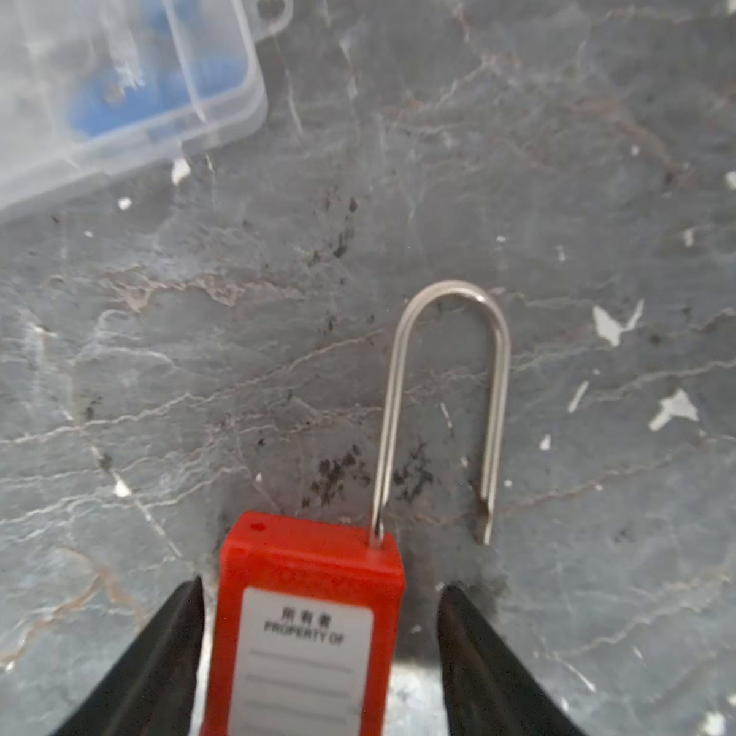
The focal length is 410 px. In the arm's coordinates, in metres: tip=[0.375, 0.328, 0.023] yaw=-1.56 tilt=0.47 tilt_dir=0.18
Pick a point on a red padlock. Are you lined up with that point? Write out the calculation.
Red padlock: at (307, 636)
Where the gripper would land: (314, 602)
Error right in the image ≈ -0.001 m
Error up in the image ≈ -0.002 m
Image right, in the arm's axes = (cos(yaw), sin(yaw)) = (cos(-1.56), sin(-1.56)) = (0.011, -1.000)
Image up, in the arm's axes = (-sin(yaw), cos(yaw)) = (1.000, 0.011)
Move = error right × image right + error up × image up = -0.001 × (0.011, -1.000) + (-0.002) × (1.000, 0.011) = (-0.002, 0.001) m
Goal = tip + move = (0.375, 0.328) + (-0.002, 0.001) = (0.373, 0.329) m
Length of the move = √((-0.002)² + 0.001²) = 0.002 m
Lined up (within 0.02 m)? 0.002 < 0.02, so yes
